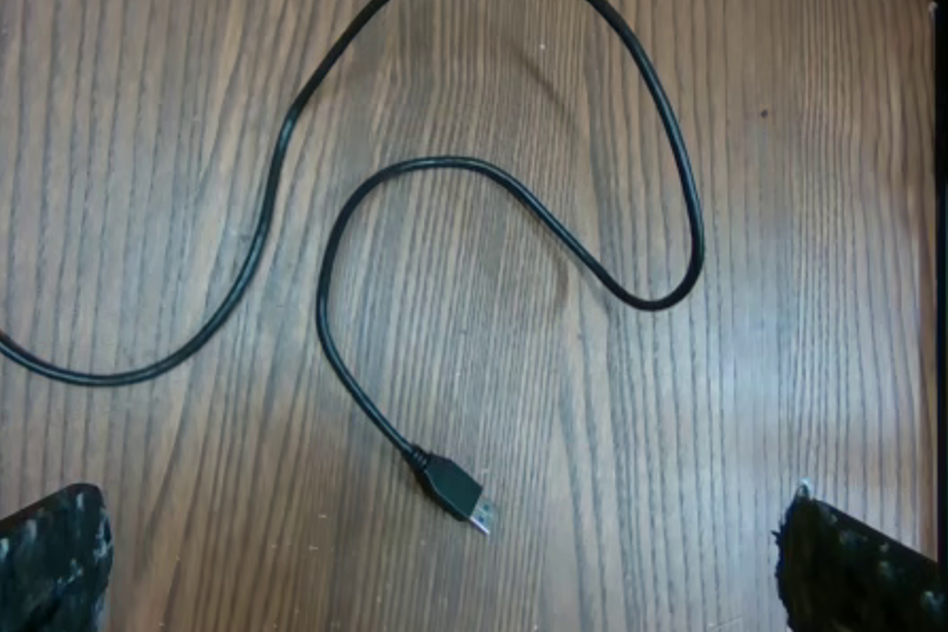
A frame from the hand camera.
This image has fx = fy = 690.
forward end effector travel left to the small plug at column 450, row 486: 5.6in.
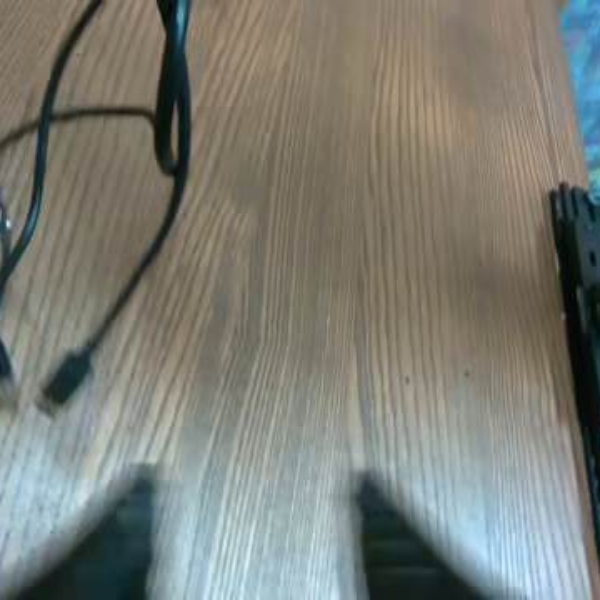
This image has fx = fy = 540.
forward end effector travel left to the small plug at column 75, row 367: 8.4in.
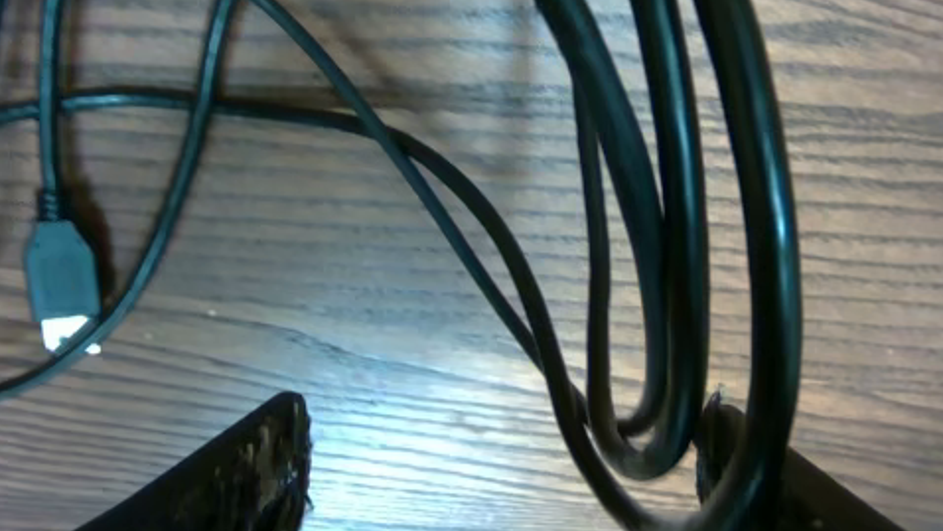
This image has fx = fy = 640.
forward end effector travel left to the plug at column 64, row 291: 2.8in.
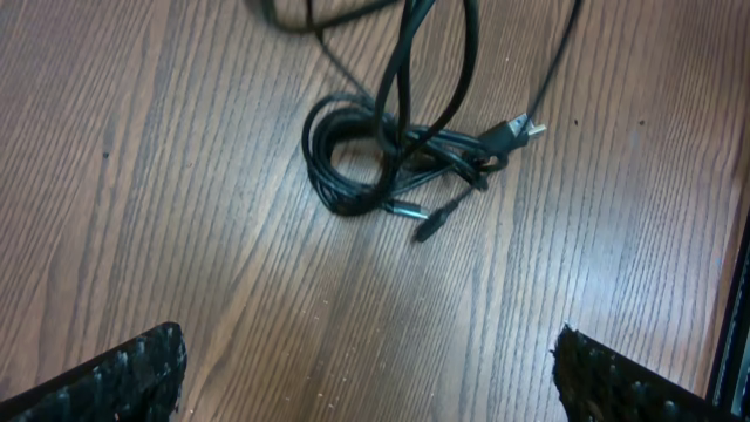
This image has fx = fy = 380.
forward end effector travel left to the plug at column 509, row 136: 8.4in.
